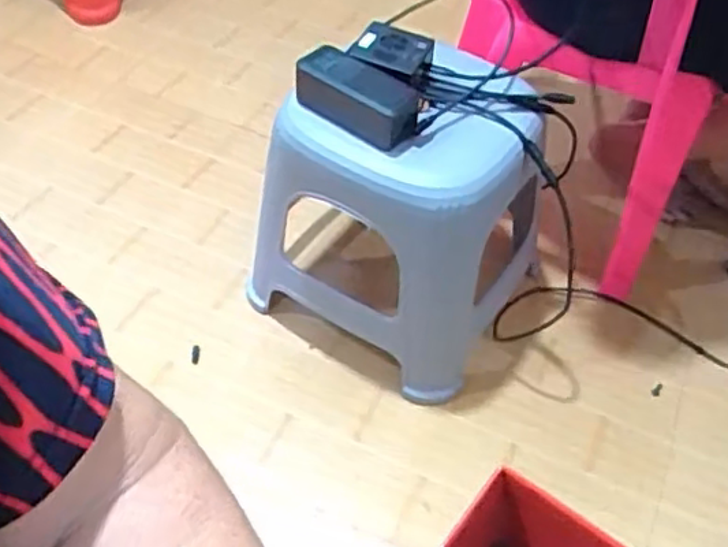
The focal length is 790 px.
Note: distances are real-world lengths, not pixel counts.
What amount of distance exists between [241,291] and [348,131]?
0.343 meters

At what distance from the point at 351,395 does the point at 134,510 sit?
2.355ft

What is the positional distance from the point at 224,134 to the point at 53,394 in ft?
3.598

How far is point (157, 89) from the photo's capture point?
129.1 centimetres

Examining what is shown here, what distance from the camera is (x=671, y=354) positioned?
102.7 cm

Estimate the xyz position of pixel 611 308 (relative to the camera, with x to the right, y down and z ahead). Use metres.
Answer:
(0.337, 0.047, 1.065)

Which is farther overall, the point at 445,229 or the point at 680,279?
the point at 680,279

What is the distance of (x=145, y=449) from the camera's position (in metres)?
0.273

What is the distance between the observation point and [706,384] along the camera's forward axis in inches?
39.42

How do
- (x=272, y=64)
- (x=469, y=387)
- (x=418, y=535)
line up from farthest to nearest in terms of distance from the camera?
(x=272, y=64), (x=469, y=387), (x=418, y=535)

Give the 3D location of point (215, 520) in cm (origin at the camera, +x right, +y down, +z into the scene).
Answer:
(-4.8, 8.0, 26.9)

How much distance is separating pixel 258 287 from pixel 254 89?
475mm

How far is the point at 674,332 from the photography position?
1043 mm

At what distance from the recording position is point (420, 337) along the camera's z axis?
0.893 metres

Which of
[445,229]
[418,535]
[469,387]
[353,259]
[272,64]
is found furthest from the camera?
[272,64]

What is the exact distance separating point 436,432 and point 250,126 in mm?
611

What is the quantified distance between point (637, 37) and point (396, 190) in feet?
1.114

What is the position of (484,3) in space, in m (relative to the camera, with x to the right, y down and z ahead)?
(0.147, -0.328, 0.933)

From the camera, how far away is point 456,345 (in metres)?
0.890

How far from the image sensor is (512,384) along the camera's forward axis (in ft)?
3.257

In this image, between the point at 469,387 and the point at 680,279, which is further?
the point at 680,279

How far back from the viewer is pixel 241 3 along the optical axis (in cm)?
156.9

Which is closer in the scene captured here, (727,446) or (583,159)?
(727,446)
